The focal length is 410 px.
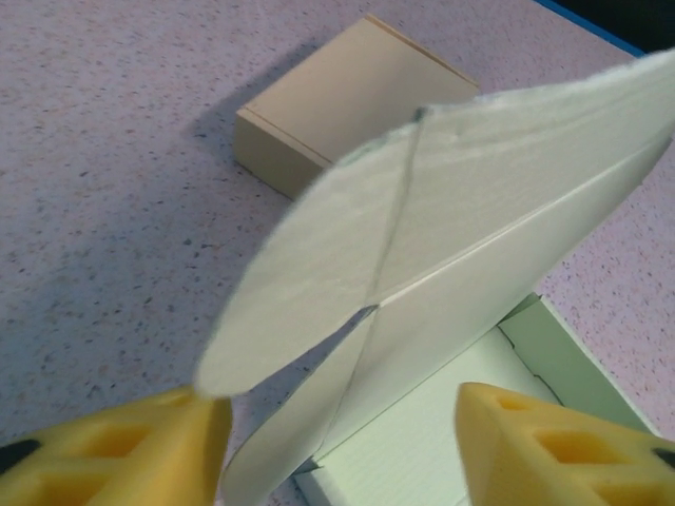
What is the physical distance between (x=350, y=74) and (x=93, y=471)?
0.830 feet

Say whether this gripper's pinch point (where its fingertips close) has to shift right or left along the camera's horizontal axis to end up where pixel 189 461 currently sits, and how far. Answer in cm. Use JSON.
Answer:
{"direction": "left", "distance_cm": 2.7}

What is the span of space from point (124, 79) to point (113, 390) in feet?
0.647

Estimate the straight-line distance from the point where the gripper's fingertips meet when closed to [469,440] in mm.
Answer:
28

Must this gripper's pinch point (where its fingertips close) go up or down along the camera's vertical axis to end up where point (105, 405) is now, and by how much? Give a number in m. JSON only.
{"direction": "down", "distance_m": 0.032}

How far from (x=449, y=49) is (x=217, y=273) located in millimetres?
318

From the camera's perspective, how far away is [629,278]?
11.93 inches

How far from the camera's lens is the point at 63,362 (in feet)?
0.586

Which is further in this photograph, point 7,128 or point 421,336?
point 7,128

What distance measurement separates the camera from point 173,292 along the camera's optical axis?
0.678 ft

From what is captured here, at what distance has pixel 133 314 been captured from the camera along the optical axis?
0.196 meters

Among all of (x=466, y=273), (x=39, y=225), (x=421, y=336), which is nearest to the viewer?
(x=466, y=273)

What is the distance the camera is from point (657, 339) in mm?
281

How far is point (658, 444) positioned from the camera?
0.208ft

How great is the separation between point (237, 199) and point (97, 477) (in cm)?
19.9

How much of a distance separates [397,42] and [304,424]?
27.8 cm

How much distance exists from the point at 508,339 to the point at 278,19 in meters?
0.304

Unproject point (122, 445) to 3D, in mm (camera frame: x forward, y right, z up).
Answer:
(72, -38, -34)

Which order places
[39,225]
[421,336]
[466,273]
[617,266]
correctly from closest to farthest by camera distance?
[466,273], [421,336], [39,225], [617,266]

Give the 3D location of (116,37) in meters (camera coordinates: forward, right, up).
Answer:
(0.280, -0.152, 0.148)

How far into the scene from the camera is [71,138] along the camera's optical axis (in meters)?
0.233

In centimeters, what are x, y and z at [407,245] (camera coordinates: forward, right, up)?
(6.7, 1.1, 0.1)

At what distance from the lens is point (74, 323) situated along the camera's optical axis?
0.615ft

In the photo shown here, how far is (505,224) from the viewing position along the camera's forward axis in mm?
90

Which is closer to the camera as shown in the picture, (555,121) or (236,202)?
(555,121)

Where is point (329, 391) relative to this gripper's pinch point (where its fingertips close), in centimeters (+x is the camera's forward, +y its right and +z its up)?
(0.3, -0.3, 0.2)

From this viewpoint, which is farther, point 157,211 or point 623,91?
point 157,211
